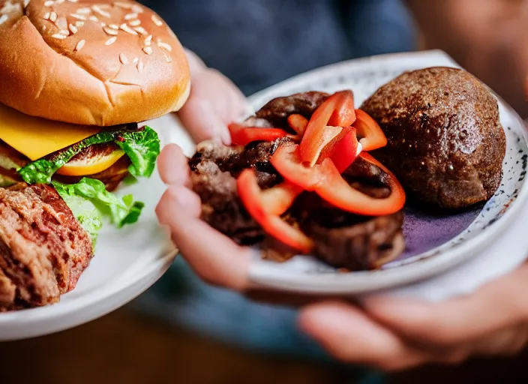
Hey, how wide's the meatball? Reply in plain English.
About 3.0 in across.
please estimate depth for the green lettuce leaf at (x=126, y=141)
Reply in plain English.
19.7 in from the camera.
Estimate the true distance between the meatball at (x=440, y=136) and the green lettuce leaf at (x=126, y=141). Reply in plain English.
My estimate is 8.0 in.
